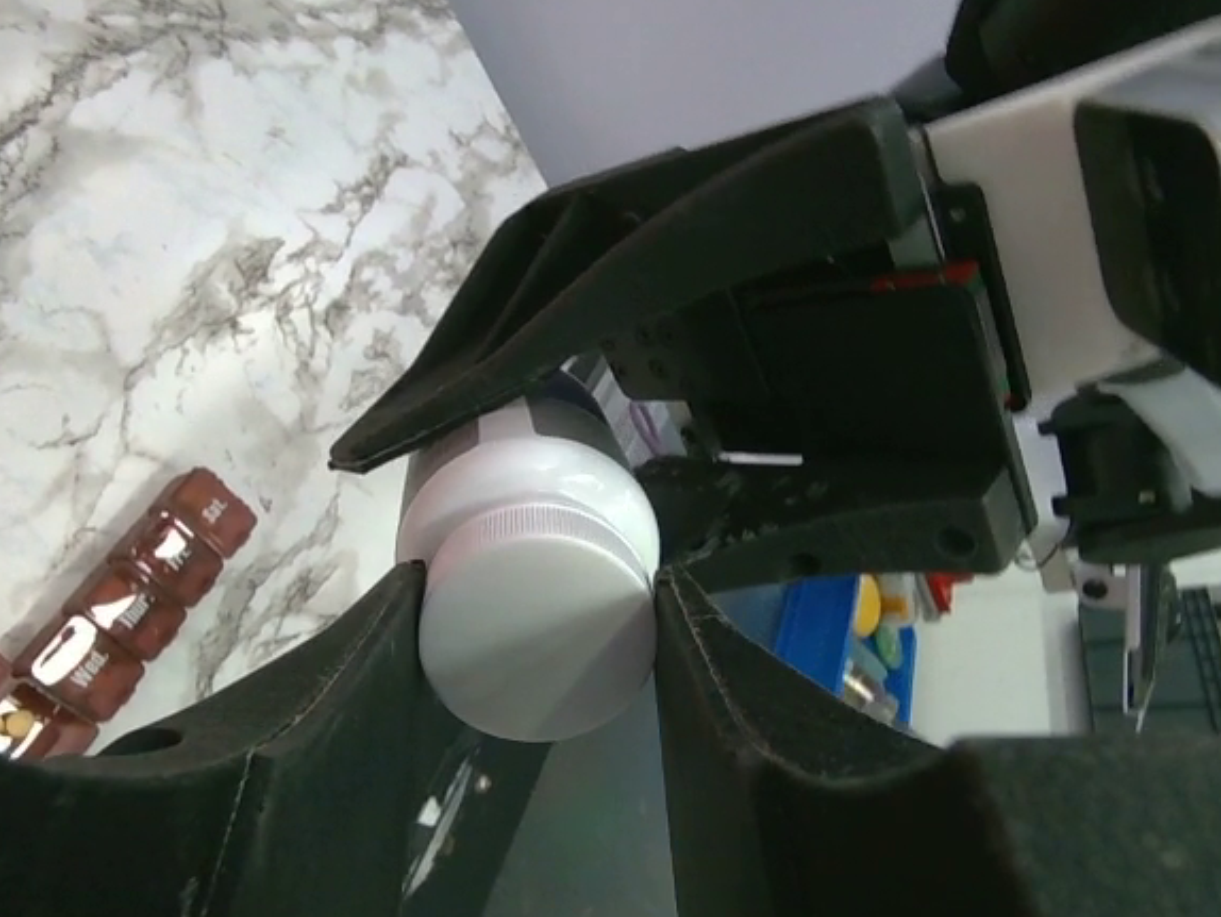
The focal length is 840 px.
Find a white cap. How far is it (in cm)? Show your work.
Position in the image: (537, 615)
Edge pixels: (537, 503), (537, 741)
Size in the image = 741 - 503 = 238 px
True size ≈ 4.0 cm
Depth = focal length × true size / size in the image = 840 × 4.0 / 238 = 14.1 cm
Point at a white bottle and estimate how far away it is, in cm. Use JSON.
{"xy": [526, 513], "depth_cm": 13.1}
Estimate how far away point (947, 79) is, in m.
0.219
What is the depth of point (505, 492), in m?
0.143
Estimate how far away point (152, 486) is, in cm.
38.4
